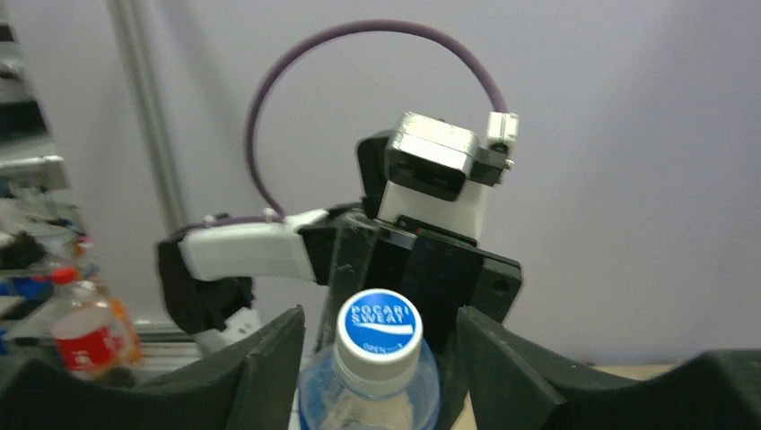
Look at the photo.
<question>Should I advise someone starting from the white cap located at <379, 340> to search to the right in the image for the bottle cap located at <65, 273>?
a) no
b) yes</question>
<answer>a) no</answer>
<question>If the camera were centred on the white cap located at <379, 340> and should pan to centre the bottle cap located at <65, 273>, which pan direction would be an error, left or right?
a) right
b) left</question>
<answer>a) right</answer>
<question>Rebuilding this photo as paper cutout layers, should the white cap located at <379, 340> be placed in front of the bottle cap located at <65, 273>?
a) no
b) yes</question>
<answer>b) yes</answer>
